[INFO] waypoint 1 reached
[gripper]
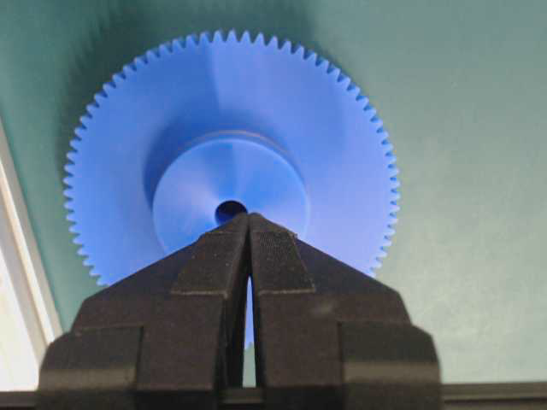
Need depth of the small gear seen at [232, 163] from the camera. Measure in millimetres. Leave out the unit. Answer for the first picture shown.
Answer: 194
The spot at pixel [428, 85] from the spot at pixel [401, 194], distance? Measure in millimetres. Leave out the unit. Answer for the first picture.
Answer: 44
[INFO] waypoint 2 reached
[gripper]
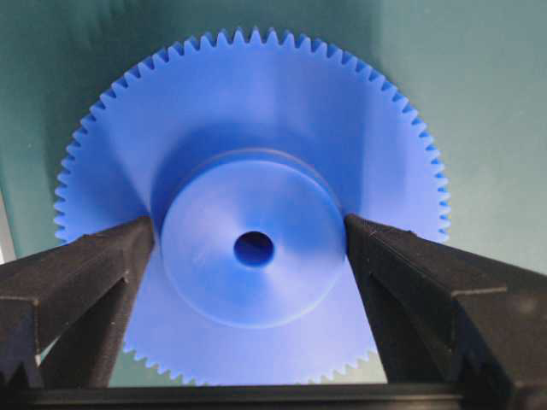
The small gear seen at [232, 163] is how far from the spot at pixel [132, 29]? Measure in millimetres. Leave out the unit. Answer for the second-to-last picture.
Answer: 62
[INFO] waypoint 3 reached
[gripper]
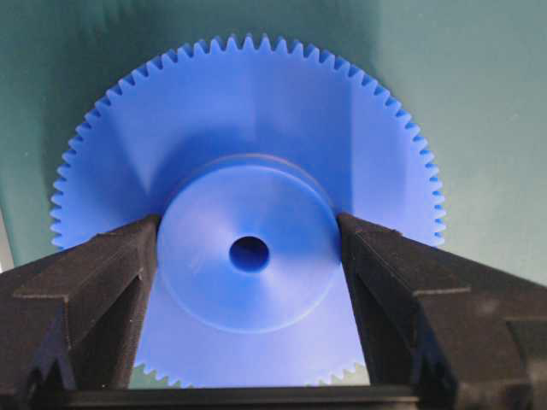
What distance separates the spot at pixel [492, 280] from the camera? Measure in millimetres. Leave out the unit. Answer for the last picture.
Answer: 101
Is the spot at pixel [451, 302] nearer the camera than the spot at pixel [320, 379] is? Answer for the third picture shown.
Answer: Yes.
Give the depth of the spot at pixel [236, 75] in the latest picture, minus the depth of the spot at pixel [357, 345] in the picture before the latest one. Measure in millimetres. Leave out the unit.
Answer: -27
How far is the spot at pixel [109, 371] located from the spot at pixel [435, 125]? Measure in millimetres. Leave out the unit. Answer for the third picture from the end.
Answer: 169
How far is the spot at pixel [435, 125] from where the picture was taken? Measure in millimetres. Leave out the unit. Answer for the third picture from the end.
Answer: 212
